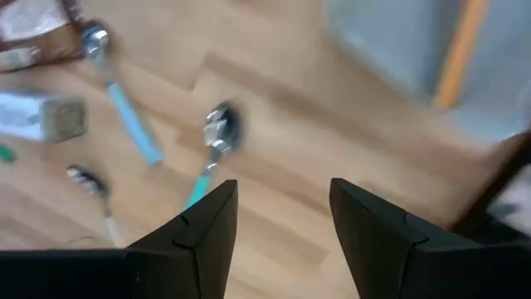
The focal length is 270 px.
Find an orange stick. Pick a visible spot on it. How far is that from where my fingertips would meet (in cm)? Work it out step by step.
Where the fingertips would meet: at (290, 193), depth ≈ 10.9 cm
Orange stick: at (459, 50), depth ≈ 19.1 cm
Ahead = object depth − fingertip depth = 19.1 − 10.9 = 8.2 cm
Right of the fingertips ≈ 13.0 cm
Down from the fingertips ≈ -8.8 cm
Total distance = √(ahead² + right² + down²) = √(8.2² + 13.0² + (-8.8)²) = 17.7 cm
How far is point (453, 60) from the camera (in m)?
0.194
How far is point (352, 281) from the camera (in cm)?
29.1
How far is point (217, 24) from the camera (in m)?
0.244
